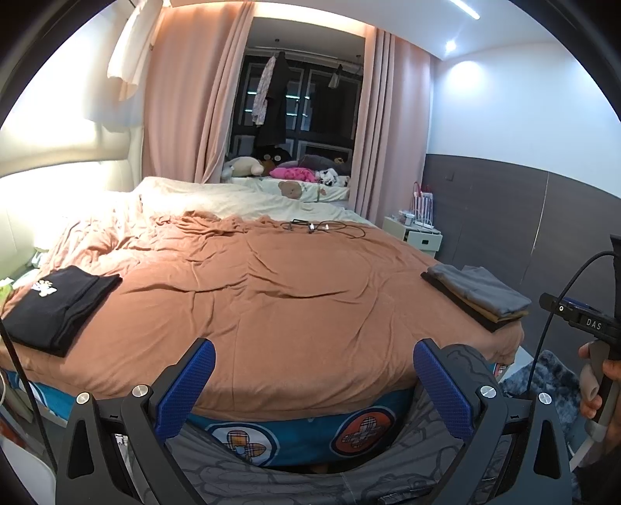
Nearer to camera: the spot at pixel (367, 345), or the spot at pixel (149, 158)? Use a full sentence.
Of the spot at pixel (367, 345) and the spot at pixel (149, 158), nearest the camera position is the spot at pixel (367, 345).
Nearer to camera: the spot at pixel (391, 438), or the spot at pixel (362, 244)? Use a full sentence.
Of the spot at pixel (391, 438) and the spot at pixel (362, 244), nearest the camera position is the spot at pixel (391, 438).
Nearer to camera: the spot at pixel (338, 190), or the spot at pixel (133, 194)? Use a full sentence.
Of the spot at pixel (338, 190) and the spot at pixel (133, 194), nearest the camera position is the spot at pixel (133, 194).
